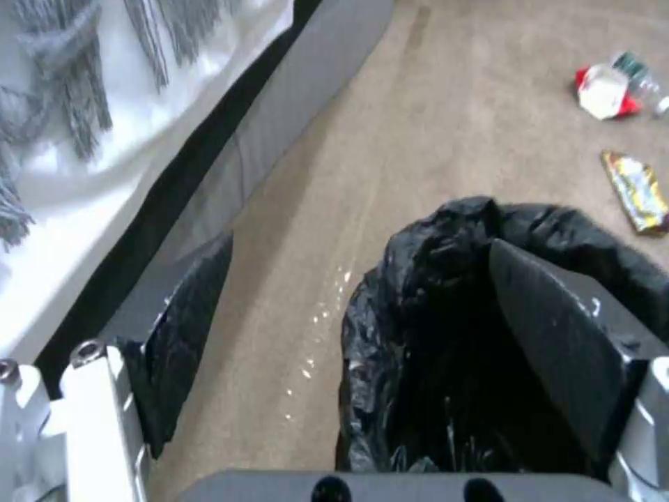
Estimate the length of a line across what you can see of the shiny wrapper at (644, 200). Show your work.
Actual size ~ 17.4 cm
Opposite edges: (621, 153), (659, 232)
Apparent size = sqrt((659 - 621)**2 + (232 - 153)**2) = 88 px
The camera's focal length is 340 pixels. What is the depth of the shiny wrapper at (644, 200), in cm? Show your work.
Distance = focal length * actual size / apparent size = 340 * 17.4 / 88 = 67.2 cm
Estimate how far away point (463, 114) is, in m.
0.839
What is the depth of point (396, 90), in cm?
89.3
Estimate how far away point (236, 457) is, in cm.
44.9
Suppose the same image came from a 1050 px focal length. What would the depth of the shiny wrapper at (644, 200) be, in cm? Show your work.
Distance = focal length * actual size / apparent size = 1050 * 17.4 / 88 = 207.6 cm
